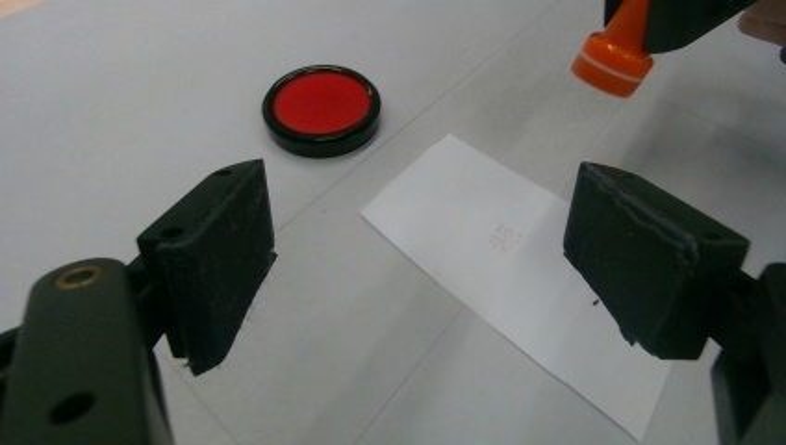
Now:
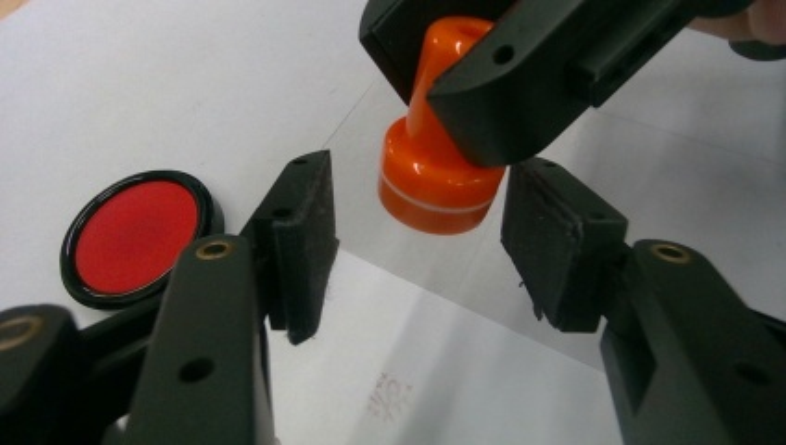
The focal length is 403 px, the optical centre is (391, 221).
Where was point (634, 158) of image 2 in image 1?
[692, 136]
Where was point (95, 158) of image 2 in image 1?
[272, 52]
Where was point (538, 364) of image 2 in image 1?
hidden
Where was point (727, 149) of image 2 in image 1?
[762, 144]
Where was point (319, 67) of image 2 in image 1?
[454, 30]
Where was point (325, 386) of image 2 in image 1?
[453, 223]
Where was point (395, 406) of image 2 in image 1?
[505, 244]
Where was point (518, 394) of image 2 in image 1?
hidden
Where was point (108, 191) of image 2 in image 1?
[296, 69]
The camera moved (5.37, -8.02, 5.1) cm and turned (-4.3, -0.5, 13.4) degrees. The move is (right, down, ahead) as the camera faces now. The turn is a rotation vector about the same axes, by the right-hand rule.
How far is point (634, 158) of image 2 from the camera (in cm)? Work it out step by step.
Match in image 1: (692, 136)
Lens distortion: small
Without the rotation = (692, 136) rotated by (4.3, 0.5, -13.4) degrees = (673, 33)
Shift in y = 33 - 158 = -125 px
Pixels from centre = 33 - 221 = -188 px
Depth = (focal length * move down - pixels from centre * move ahead) / shift = (403 * (-8.02) - (-188) * 5.1) / (-125) = (-3232.06 - (-958.8)) / (-125) = -2273.26 / (-125) = 18.2 cm
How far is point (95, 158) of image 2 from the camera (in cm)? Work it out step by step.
Match in image 1: (272, 52)
Lens distortion: small
Without the rotation = (272, 52) rotated by (4.3, 0.5, -13.4) degrees = (231, 49)
Shift in x = 231 - 95 = 136 px
Pixels from centre = 231 - 391 = -160 px
Depth = (focal length * move right - pixels from centre * move ahead) / shift = (403 * 5.37 - (-160) * 5.1) / 136 = (2164.11 - (-816)) / 136 = 2980.11 / 136 = 21.9 cm
